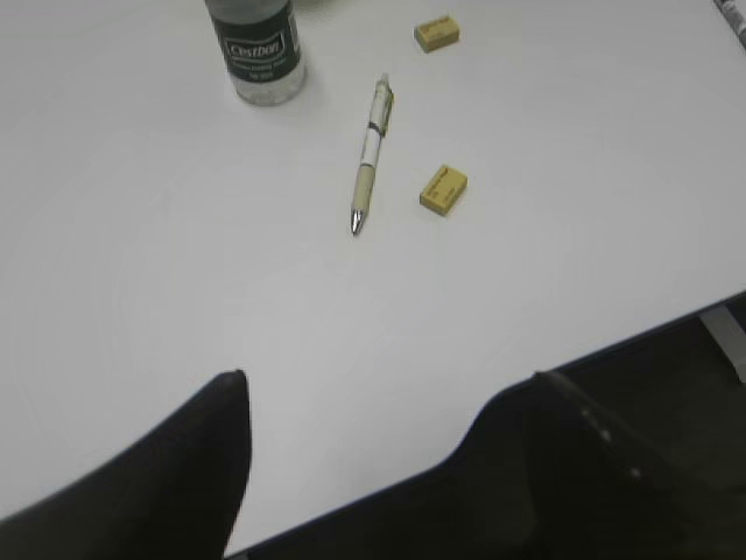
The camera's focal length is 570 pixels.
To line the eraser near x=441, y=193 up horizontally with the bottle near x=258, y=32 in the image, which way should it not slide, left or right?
right
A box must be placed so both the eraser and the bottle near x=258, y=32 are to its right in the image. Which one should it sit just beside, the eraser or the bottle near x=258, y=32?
the bottle
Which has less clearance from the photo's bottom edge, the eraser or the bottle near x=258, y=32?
the eraser
